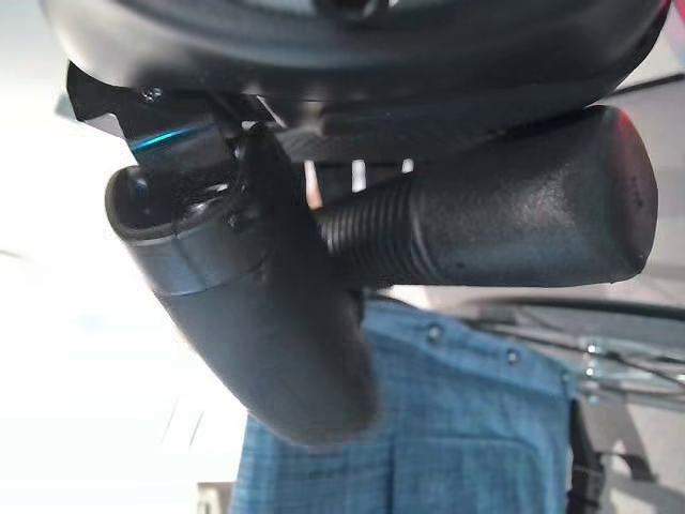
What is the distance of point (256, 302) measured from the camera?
0.06 m

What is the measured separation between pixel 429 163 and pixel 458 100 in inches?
0.70

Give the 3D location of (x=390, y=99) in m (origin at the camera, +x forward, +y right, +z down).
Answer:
(0.052, 0.008, -0.027)

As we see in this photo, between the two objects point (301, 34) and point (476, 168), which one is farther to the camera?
point (476, 168)

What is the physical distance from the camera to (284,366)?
7.2 cm

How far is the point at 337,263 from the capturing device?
0.08 metres

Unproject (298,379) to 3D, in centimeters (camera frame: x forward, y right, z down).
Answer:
(7.4, -1.0, 2.6)

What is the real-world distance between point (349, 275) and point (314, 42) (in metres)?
0.05

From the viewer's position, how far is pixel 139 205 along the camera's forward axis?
57mm

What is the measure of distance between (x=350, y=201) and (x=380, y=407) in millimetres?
60

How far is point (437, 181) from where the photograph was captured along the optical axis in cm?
6.7

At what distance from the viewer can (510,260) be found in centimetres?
6.1

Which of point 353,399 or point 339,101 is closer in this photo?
point 339,101

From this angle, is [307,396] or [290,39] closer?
[290,39]

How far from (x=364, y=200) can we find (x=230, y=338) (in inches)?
1.73

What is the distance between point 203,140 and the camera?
54mm

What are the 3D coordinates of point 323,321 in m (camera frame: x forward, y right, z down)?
(0.072, -0.004, 0.012)

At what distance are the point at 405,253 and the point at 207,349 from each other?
0.156 feet

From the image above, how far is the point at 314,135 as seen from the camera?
0.07 metres

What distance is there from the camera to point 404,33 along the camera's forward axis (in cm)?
4.2

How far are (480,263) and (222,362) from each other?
58 millimetres
